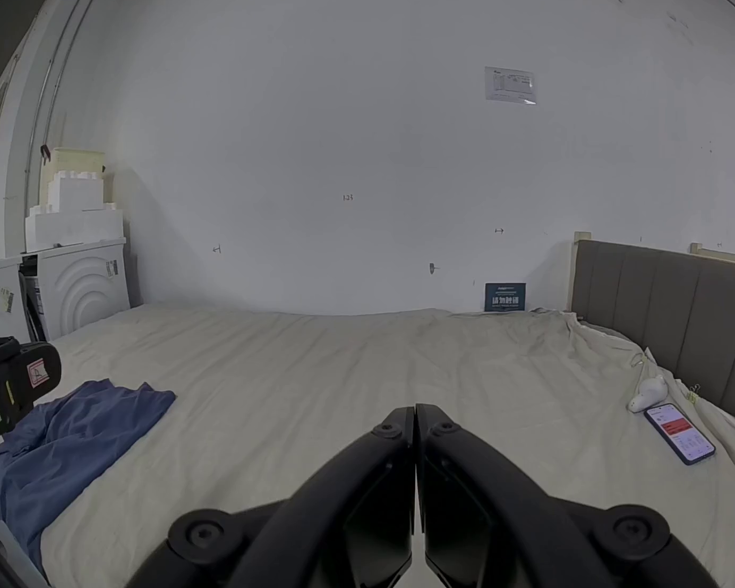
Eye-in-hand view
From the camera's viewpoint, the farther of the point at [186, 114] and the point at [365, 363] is the point at [186, 114].
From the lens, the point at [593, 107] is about 88 cm away.
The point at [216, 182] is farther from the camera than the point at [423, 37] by 29 cm.
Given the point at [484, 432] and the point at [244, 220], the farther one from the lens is the point at [244, 220].
